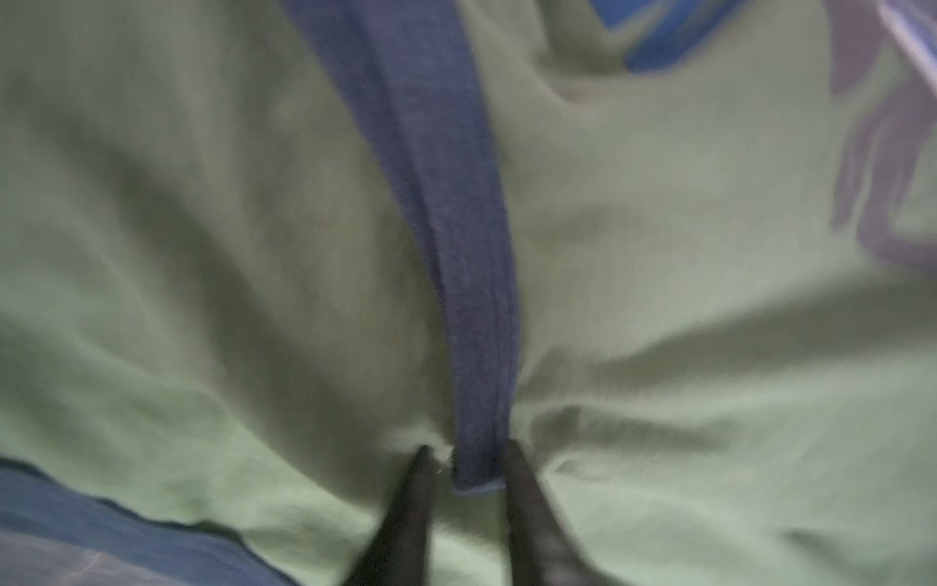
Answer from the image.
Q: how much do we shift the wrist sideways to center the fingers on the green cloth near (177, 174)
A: 7.6 centimetres to the left
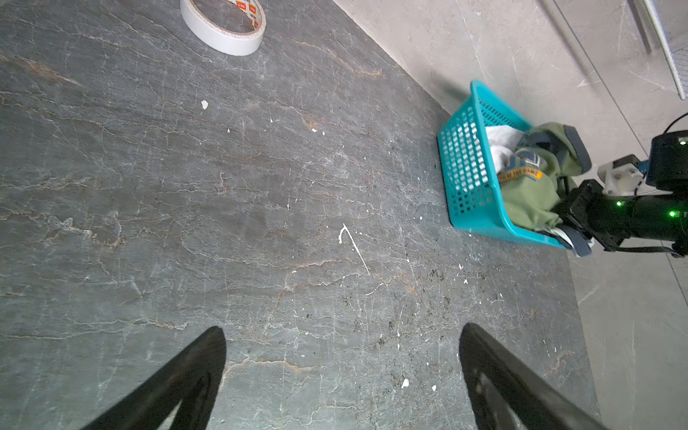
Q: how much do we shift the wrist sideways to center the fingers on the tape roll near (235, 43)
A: 12.4 centimetres to the left
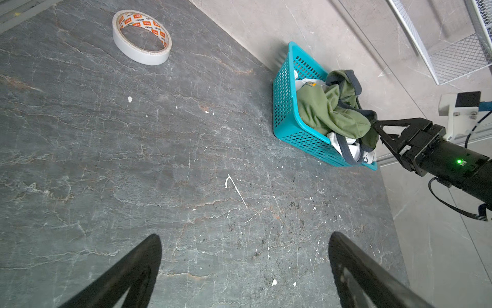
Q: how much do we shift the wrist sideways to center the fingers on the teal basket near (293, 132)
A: 11.4 centimetres to the right
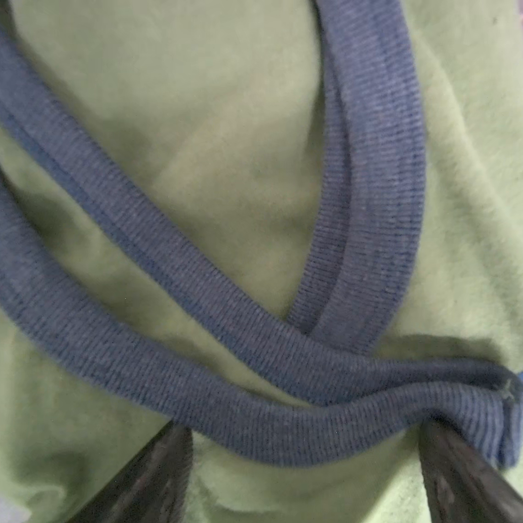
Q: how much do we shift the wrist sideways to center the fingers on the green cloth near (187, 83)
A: 3.0 centimetres to the left
